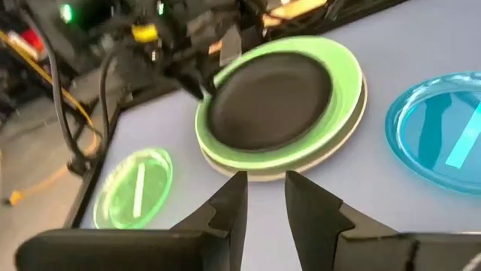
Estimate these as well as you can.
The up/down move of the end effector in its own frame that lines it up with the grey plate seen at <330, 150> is 5.7 centimetres down.
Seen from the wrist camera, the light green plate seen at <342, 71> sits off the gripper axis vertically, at 2.7 centimetres up.
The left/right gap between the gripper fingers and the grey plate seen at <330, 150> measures 9.3 centimetres to the right.
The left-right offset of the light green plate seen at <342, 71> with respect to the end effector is 12.7 centimetres to the right.
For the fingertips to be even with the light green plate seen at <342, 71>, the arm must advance 25.1 centimetres.
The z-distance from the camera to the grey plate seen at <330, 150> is 28.8 centimetres.
